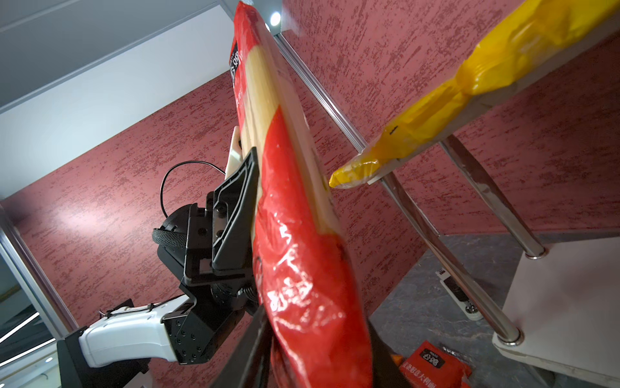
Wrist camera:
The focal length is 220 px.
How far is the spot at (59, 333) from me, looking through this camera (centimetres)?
From where the picture was taken, the spot at (59, 333) is about 56.8 centimetres away.

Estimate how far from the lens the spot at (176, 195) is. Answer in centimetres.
The distance between the lens and the spot at (176, 195) is 70.5 centimetres.

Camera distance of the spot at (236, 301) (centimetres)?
The estimated depth of the spot at (236, 301) from the camera is 22.7 centimetres.

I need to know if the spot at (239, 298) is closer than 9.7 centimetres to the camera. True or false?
false

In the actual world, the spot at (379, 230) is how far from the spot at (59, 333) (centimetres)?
The real-world distance between the spot at (379, 230) and the spot at (59, 333) is approximately 96.8 centimetres.

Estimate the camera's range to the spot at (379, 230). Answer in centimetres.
The spot at (379, 230) sits 80.5 centimetres from the camera.

